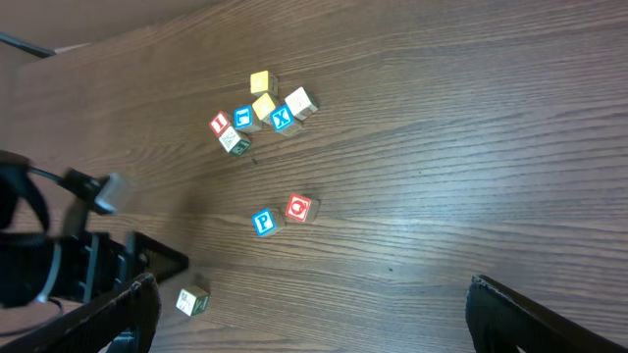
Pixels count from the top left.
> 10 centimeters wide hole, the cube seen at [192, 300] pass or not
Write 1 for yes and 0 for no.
1
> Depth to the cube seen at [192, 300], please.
Maybe 46.1 centimeters.
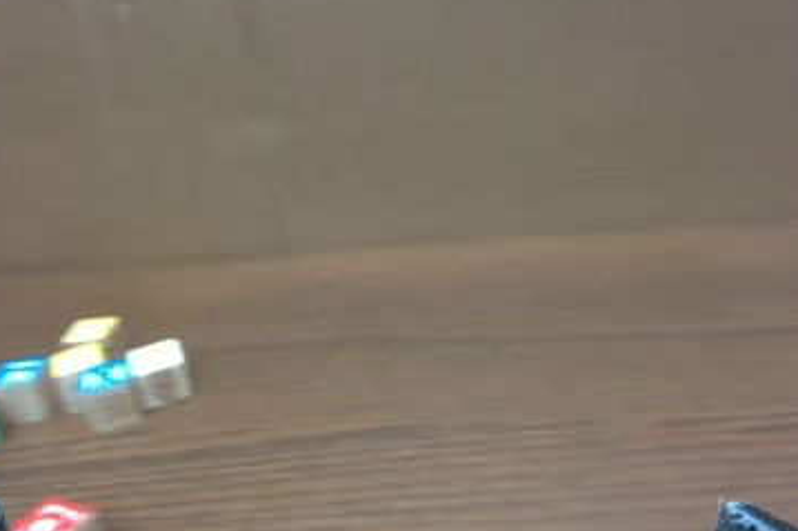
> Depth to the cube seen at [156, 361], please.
Maybe 45.1 centimeters.
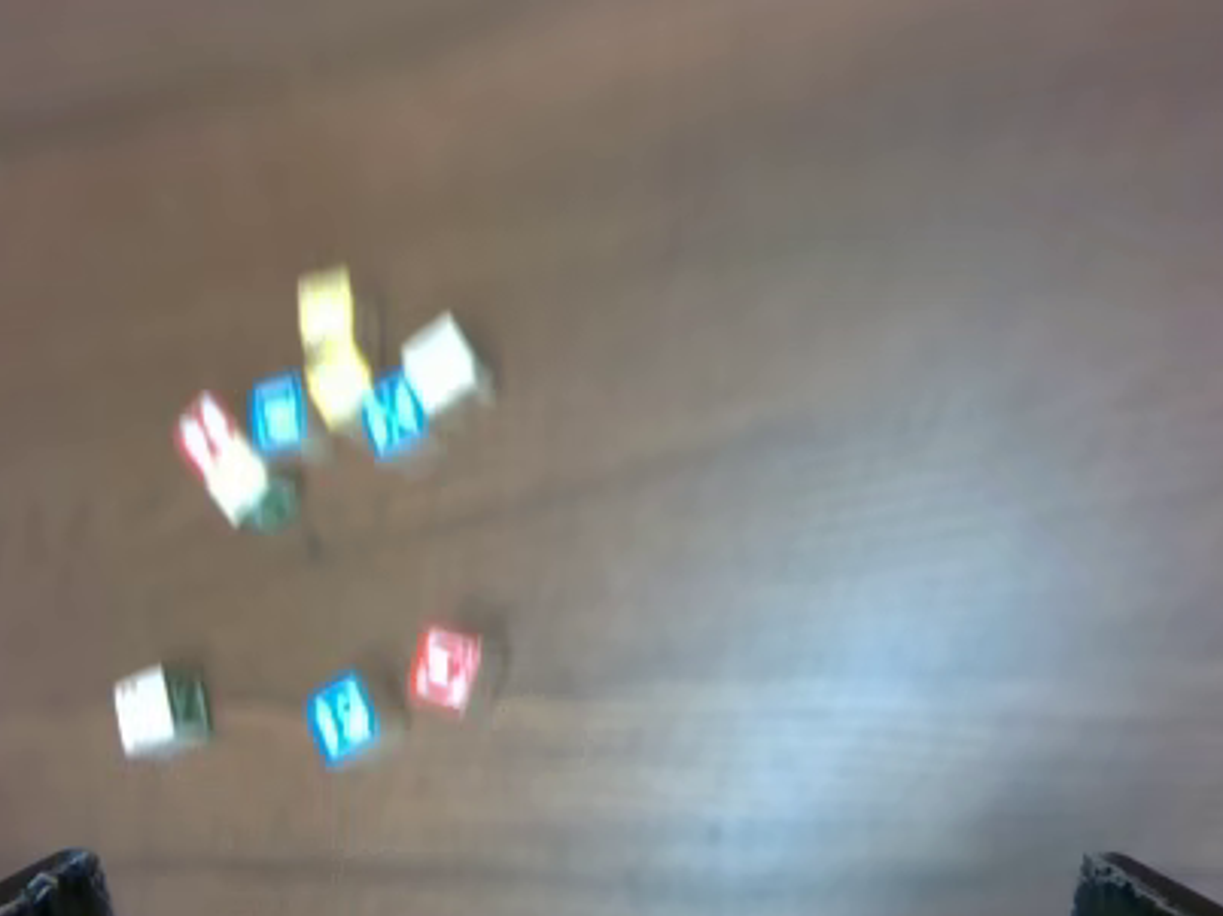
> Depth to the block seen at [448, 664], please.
Maybe 43.6 centimeters.
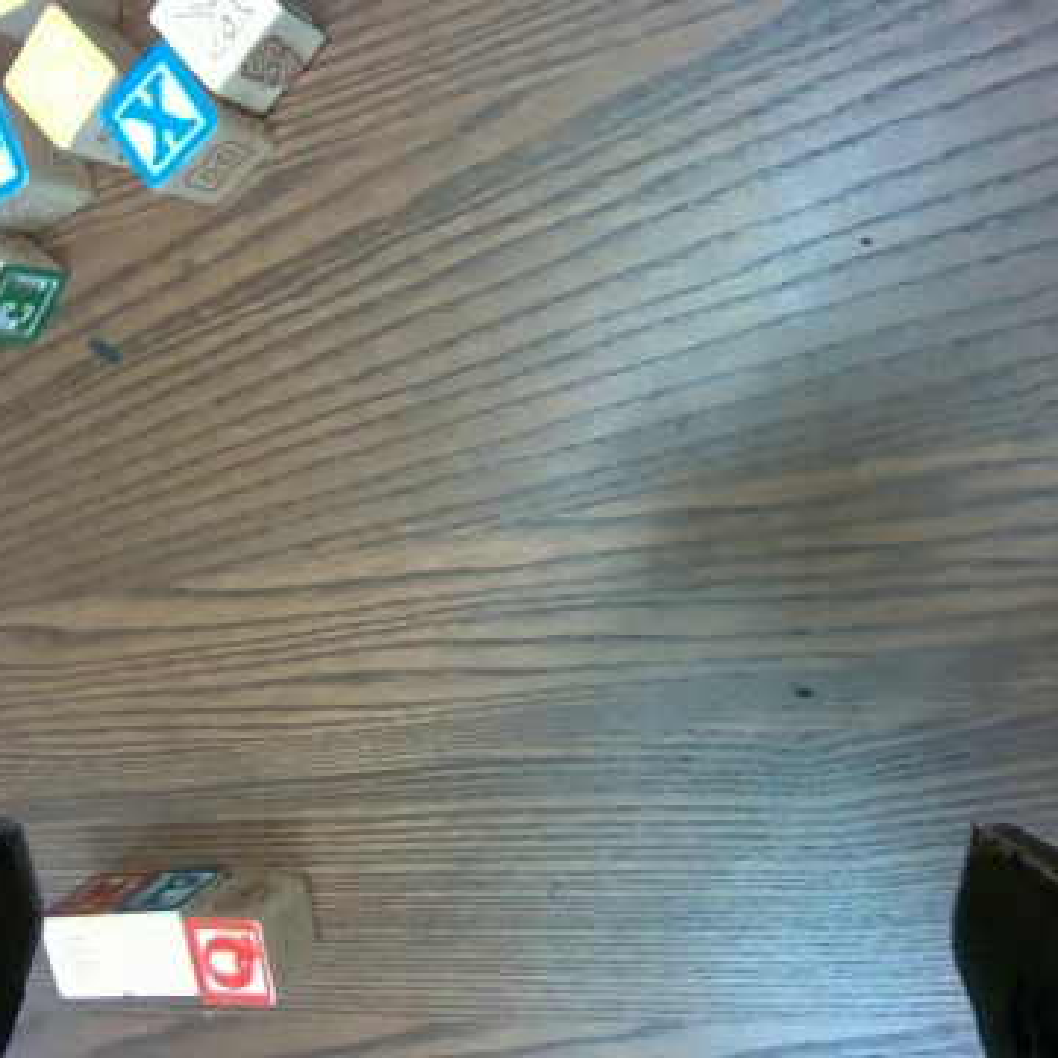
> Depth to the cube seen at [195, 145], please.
Maybe 26.5 centimeters.
